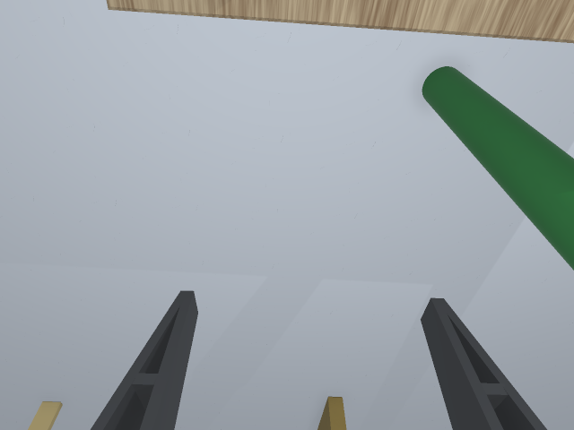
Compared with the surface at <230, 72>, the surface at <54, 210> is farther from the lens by 0.251 m.
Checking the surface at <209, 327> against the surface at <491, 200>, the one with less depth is the surface at <491, 200>.
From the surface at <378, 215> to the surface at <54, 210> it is 0.999 m.
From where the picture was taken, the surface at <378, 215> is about 1.080 m away.
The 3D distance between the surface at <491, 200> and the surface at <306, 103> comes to 0.632 m.
